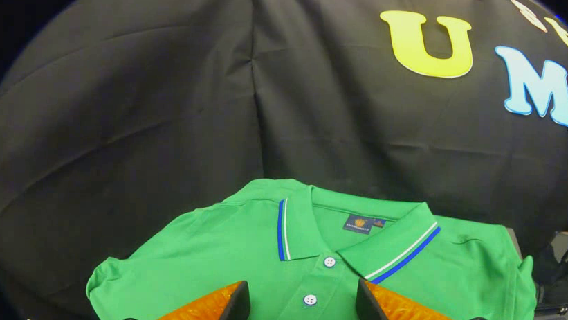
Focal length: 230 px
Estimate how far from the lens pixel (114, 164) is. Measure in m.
0.447
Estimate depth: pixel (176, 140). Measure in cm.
56.8
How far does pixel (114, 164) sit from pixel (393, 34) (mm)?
911
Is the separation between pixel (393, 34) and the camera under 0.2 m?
No.
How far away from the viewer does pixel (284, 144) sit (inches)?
30.4
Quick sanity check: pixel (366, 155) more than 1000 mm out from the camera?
No.
